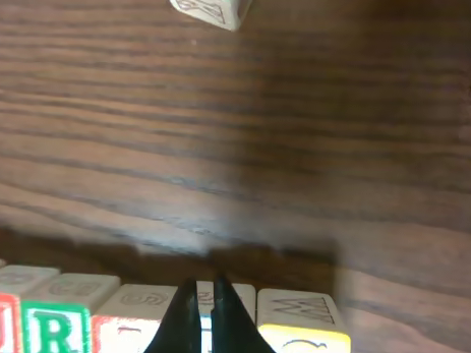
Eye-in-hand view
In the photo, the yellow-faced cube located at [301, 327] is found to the right of the gripper.
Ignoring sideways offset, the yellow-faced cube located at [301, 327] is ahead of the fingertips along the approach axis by 9 millimetres.
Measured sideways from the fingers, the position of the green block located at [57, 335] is 53 millimetres left.
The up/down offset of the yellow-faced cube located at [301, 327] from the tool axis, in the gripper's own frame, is 19 millimetres down.
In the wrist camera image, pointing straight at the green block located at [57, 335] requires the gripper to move down.
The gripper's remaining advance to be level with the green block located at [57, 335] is 18 millimetres.
